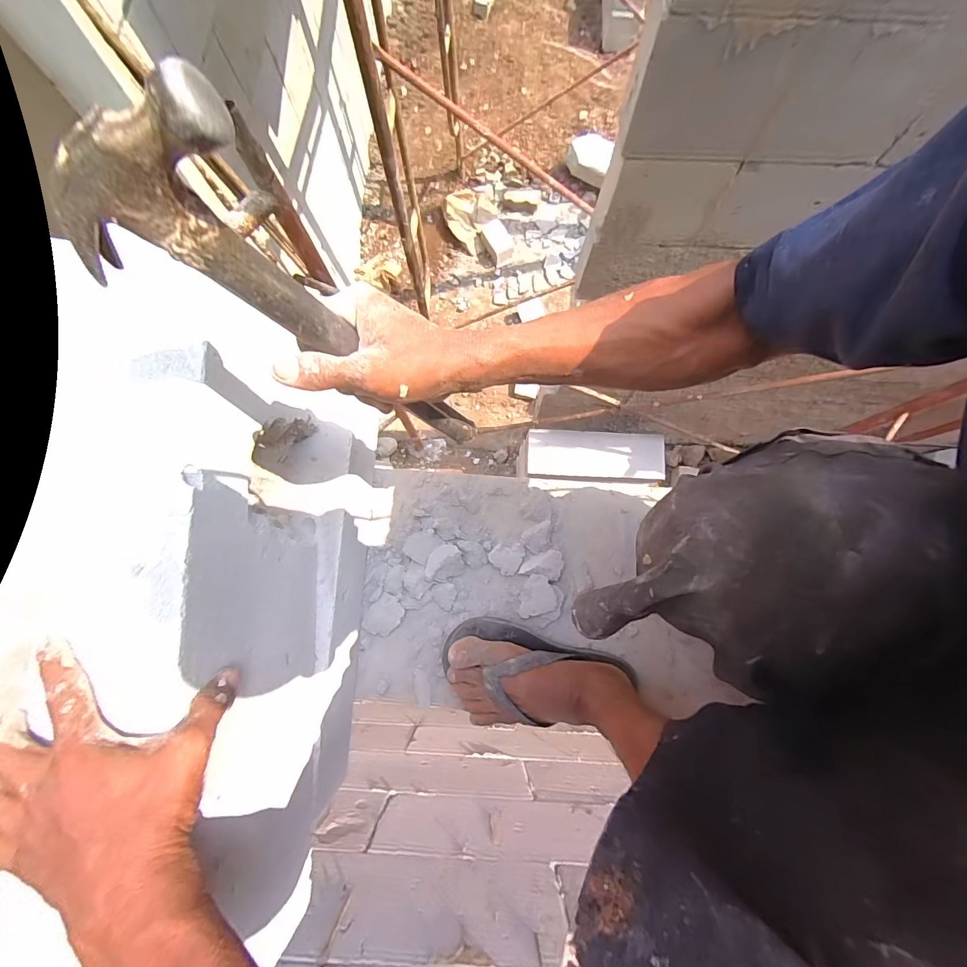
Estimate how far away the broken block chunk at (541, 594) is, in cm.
52.1
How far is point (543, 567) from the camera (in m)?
0.524
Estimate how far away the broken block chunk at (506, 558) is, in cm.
53.6
